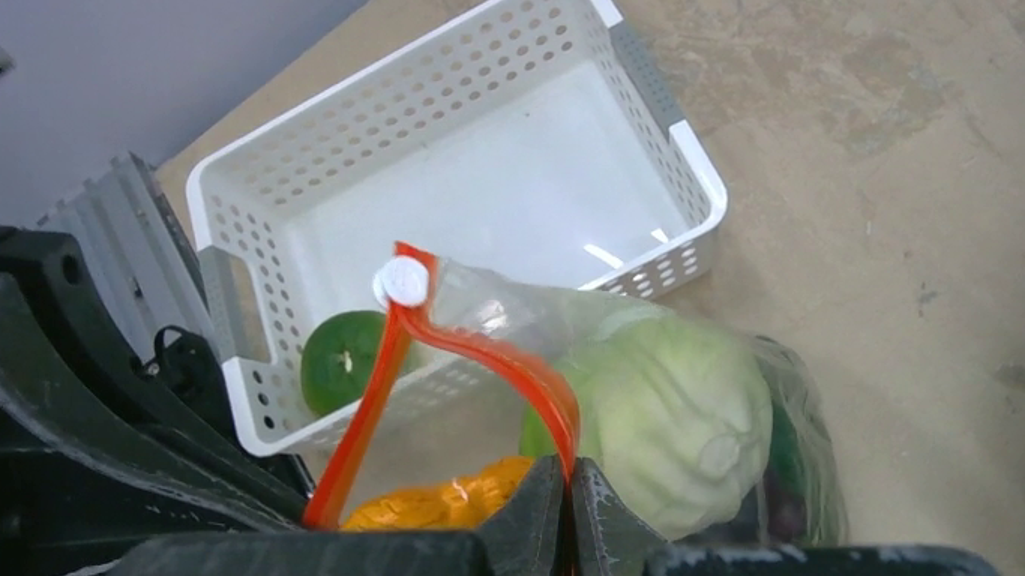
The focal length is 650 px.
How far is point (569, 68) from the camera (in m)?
0.48
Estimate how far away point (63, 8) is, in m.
0.46
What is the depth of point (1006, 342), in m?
0.36
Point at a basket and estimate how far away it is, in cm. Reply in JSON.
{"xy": [423, 81], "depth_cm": 43.9}
